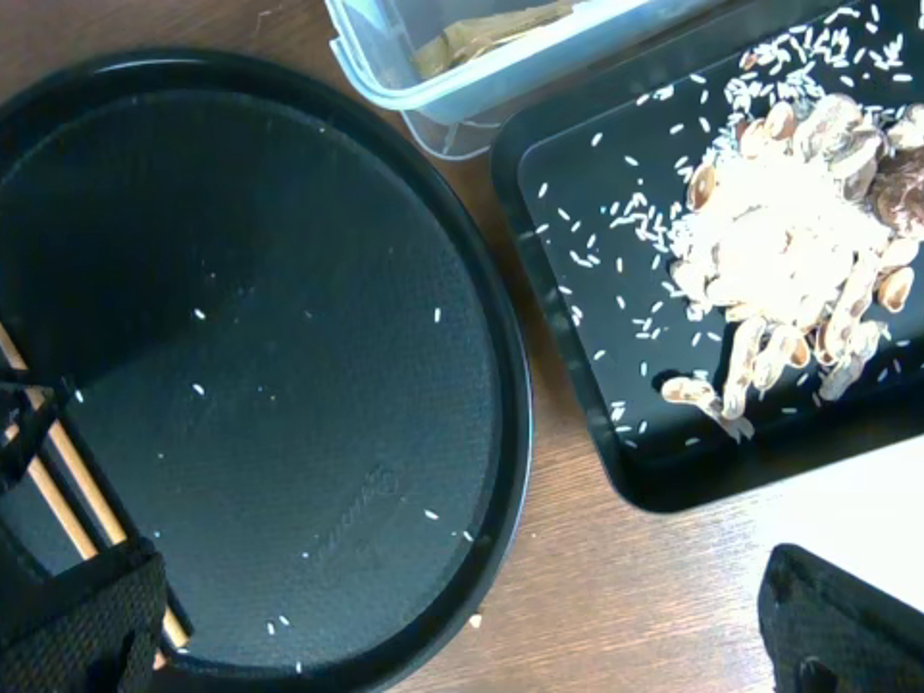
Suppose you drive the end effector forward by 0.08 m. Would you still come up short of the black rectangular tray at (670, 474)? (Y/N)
Y.
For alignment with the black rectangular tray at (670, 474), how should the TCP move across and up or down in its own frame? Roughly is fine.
0.10 m to the right and 0.11 m down.
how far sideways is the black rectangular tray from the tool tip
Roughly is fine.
0.10 m to the right.
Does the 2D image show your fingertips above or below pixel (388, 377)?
Below.
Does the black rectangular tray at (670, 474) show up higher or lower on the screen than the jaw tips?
Higher.
